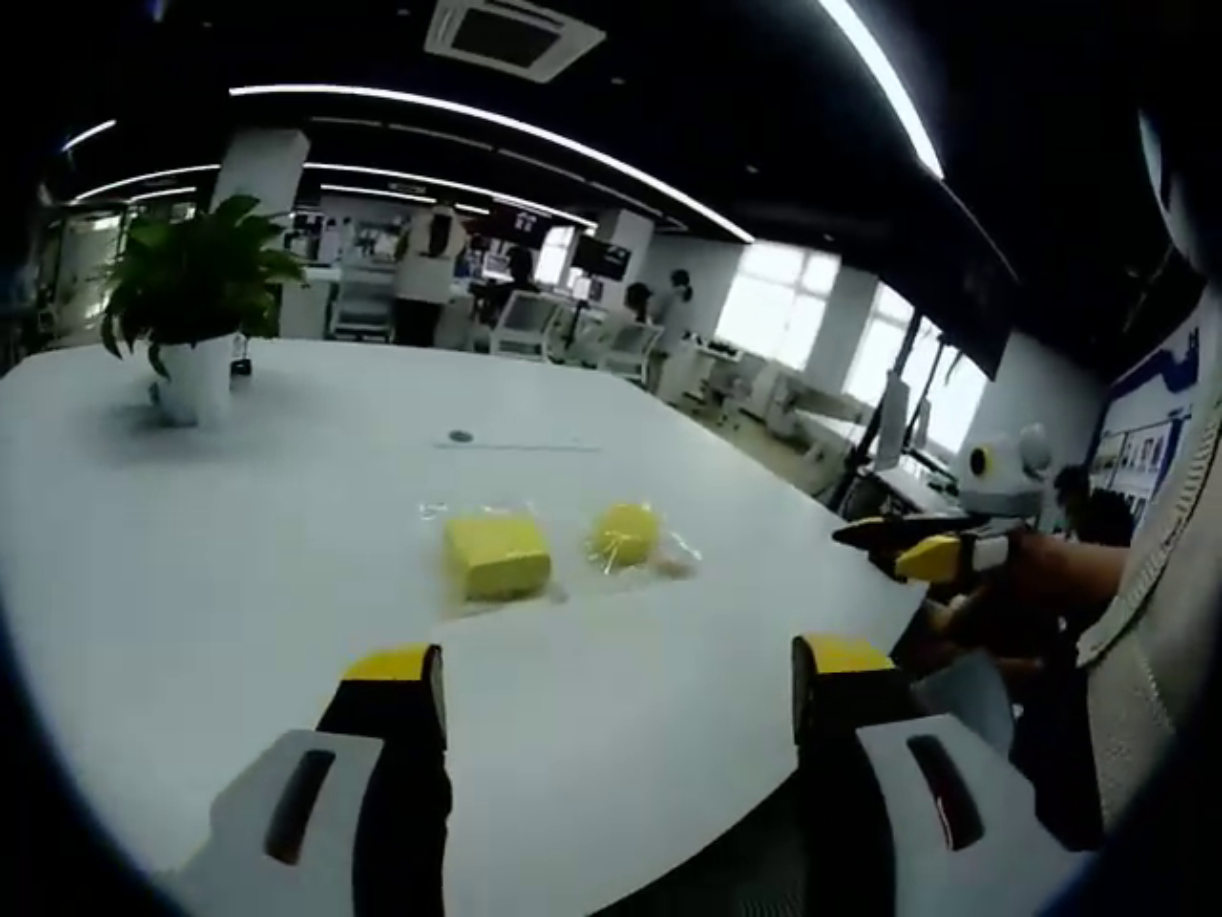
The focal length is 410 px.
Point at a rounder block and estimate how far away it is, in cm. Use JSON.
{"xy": [625, 533], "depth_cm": 43.2}
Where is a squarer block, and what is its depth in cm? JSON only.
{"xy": [497, 554], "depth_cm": 33.3}
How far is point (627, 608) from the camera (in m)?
0.378
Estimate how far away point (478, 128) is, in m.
3.477
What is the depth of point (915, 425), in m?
1.660
